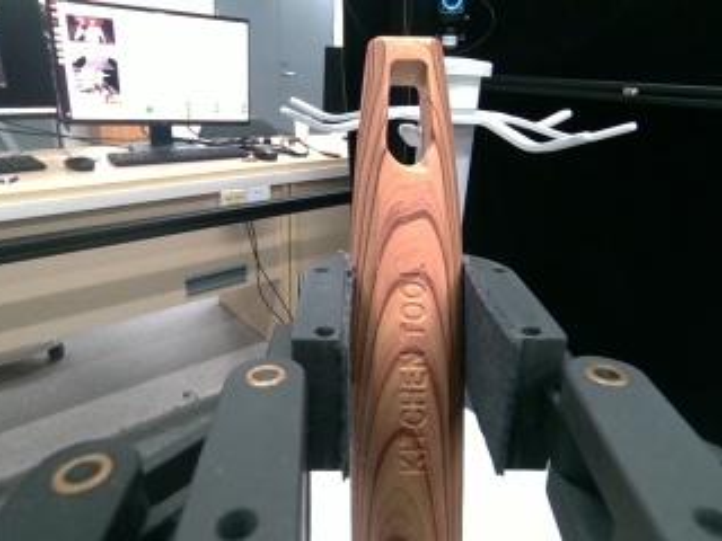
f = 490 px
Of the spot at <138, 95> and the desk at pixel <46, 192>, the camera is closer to the desk at pixel <46, 192>.
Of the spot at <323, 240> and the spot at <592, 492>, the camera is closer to the spot at <592, 492>.
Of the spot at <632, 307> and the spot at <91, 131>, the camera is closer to the spot at <632, 307>.
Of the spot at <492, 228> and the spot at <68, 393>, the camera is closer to the spot at <492, 228>.
